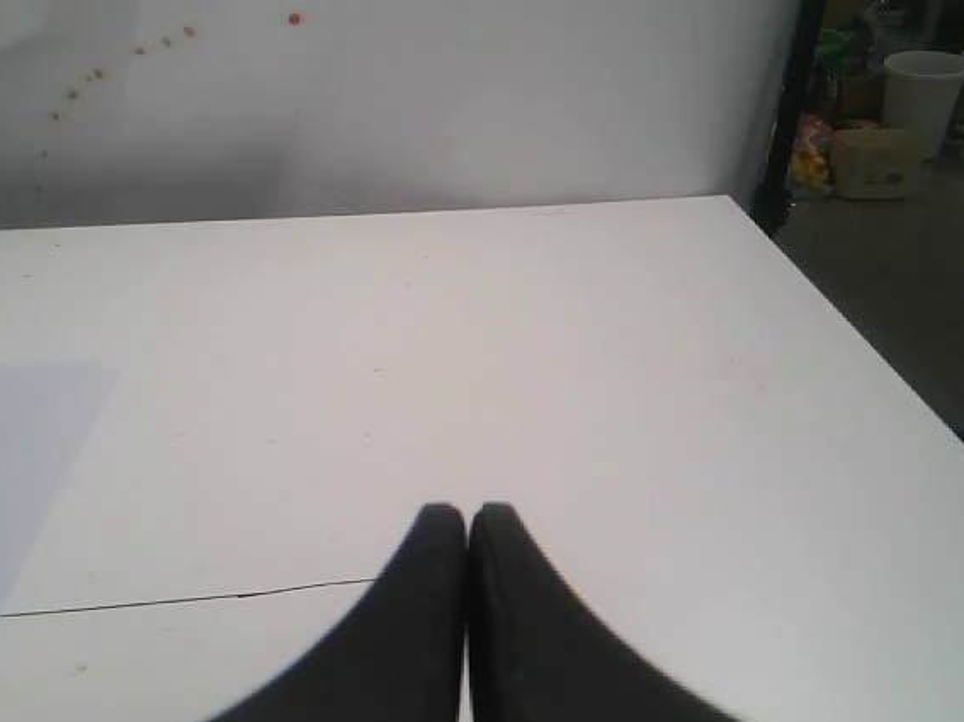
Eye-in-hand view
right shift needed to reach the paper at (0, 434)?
Nope.
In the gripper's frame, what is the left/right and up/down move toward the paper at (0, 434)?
236 millimeters left; 110 millimeters down.
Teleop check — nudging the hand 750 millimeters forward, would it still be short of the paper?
Nope.
